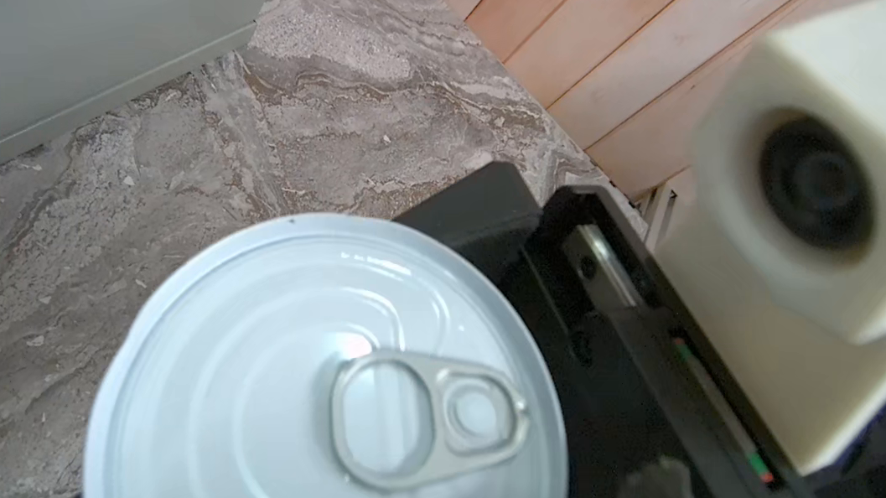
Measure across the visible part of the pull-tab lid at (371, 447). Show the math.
True size: about 8.1 cm
Opposite edges: (86, 447), (564, 447)
Size in the image = 564 - 86 = 478 px
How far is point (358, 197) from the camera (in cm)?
40.3
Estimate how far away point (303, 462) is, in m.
0.089
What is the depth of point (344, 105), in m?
0.438
